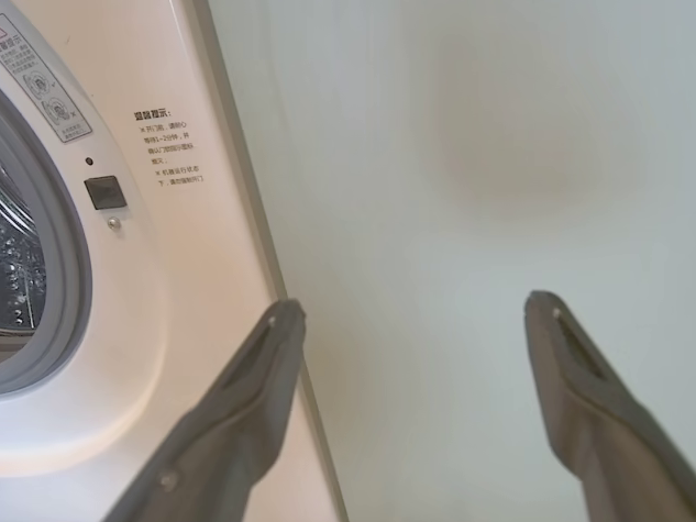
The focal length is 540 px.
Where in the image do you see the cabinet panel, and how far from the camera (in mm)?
[595, 179], 297 mm

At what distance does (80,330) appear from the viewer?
44.5cm

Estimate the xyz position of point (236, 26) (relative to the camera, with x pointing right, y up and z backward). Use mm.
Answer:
(-59, 124, -288)

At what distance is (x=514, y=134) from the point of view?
0.958ft

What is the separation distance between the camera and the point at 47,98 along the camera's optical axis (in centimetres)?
34.2

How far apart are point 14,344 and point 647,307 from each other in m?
0.489

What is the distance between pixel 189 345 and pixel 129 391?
0.095m

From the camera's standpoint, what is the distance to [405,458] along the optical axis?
43.5 centimetres

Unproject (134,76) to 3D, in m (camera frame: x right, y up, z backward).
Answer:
(-0.118, 0.103, -0.309)

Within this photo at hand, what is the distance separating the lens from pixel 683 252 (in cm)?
31.1

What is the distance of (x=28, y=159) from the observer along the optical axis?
363mm

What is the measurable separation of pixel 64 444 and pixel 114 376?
0.360 feet

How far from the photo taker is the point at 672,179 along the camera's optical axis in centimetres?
29.0

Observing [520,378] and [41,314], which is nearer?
[520,378]

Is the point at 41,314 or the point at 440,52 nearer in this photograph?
the point at 440,52

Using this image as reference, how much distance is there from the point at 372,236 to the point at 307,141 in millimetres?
71

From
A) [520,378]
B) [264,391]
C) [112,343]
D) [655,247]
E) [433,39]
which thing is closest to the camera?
[264,391]

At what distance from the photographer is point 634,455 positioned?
0.068 meters
